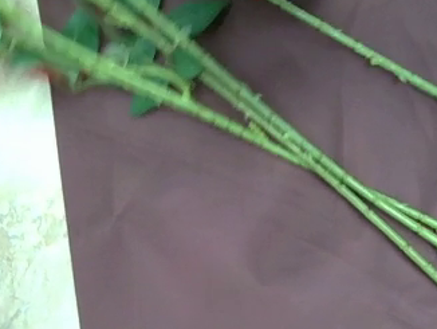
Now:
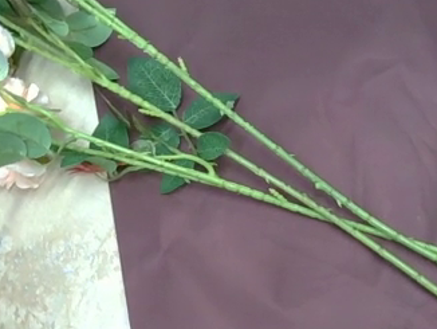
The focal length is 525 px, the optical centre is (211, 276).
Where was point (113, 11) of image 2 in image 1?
out of view
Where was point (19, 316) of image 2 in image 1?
out of view
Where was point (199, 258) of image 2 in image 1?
[157, 226]
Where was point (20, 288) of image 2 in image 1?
out of view
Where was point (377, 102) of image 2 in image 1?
[370, 47]
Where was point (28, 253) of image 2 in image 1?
out of view
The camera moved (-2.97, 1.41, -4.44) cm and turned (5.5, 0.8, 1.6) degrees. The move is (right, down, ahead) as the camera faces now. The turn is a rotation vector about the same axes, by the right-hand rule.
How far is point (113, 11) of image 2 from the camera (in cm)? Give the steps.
Same point in image 1: out of view, so can't triangulate
Depth by eye ≈ 38.8 cm
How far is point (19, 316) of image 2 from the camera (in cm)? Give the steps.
Same point in image 1: out of view, so can't triangulate
Depth by eye ≈ 38.8 cm
